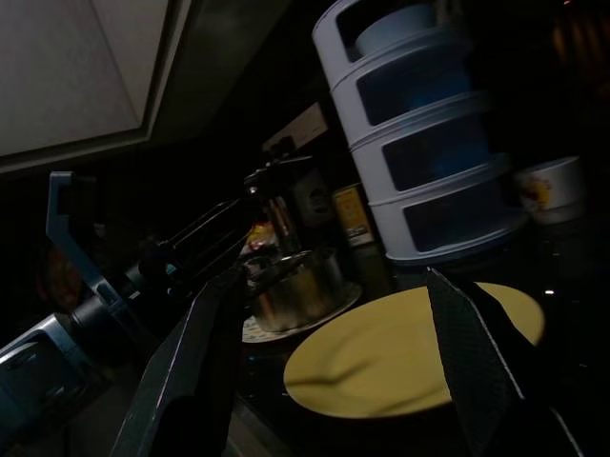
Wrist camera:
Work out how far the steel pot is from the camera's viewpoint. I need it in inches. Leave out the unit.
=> 20.1
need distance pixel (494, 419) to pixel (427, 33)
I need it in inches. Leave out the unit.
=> 22.9
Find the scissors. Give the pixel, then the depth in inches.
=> no scissors visible
